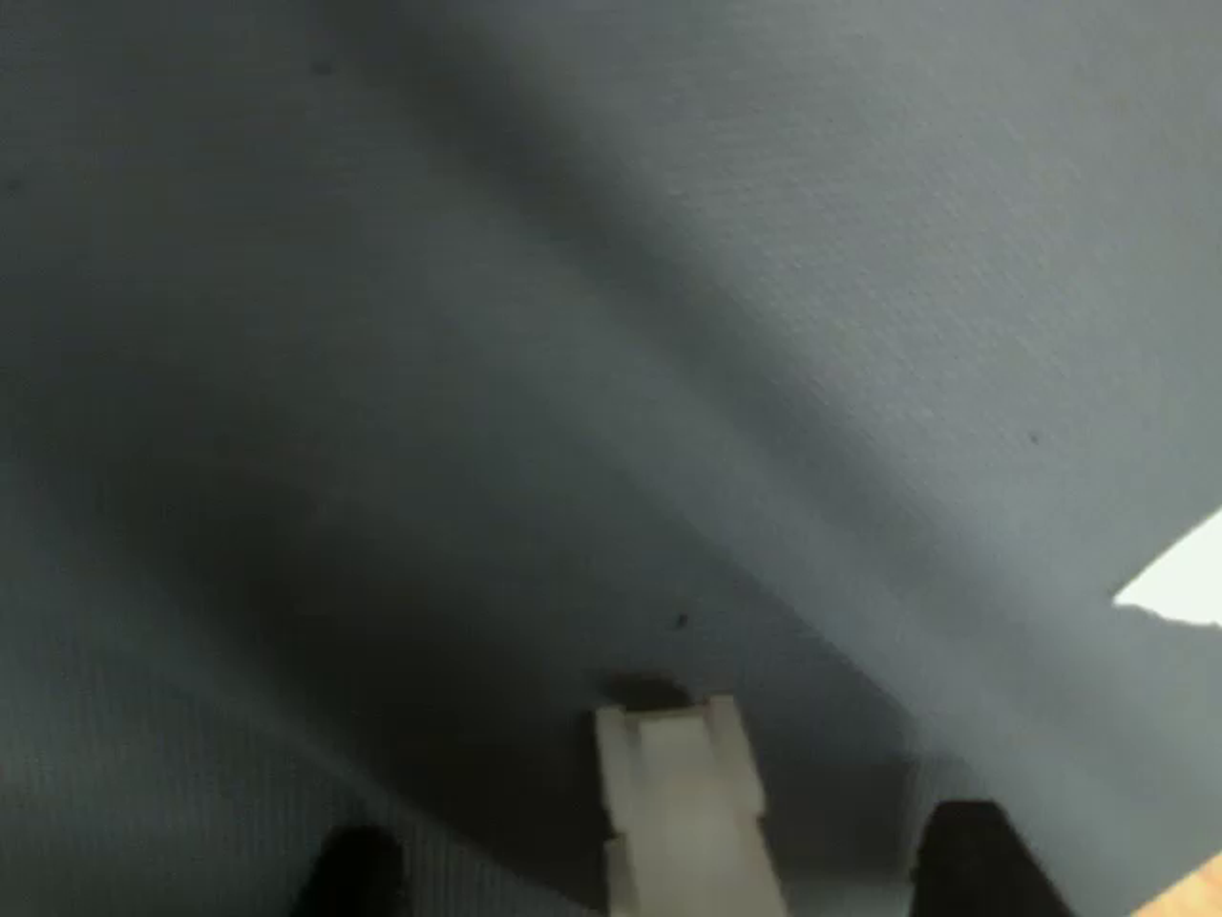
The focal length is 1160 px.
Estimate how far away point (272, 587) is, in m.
0.092
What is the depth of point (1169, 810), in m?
0.115
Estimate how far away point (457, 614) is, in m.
0.095
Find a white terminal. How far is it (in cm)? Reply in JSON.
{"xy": [680, 782], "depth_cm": 9.1}
